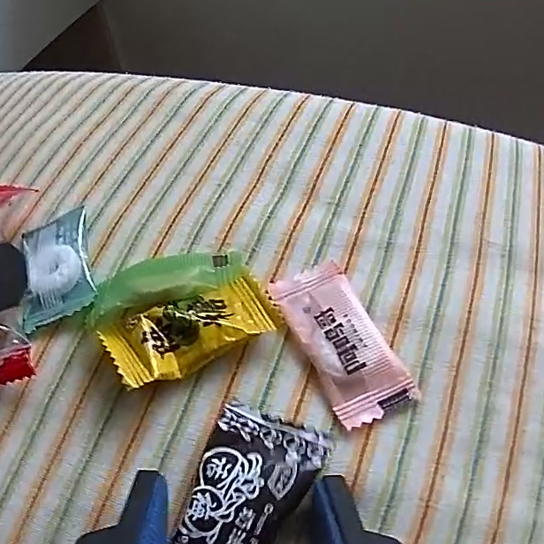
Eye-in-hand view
Operator: From the pink packet at pixel [368, 381] to the black candy wrapper at pixel [260, 465]: what is the 3D move in camera-relative left/right, up/down and forward/back?
Robot: 2.8 centimetres left, 1.9 centimetres down, 1.3 centimetres back.
Operator: Is the pink packet at pixel [368, 381] under 4 centimetres wide?
Robot: Yes.
Operator: In this wrist photo, which way must the green packet at pixel [162, 278] be shifted sideways to sit at the horizontal centre?
Robot: Right.
Operator: In screen terms, is the green packet at pixel [162, 278] up or down from the black candy wrapper?
Robot: Up.
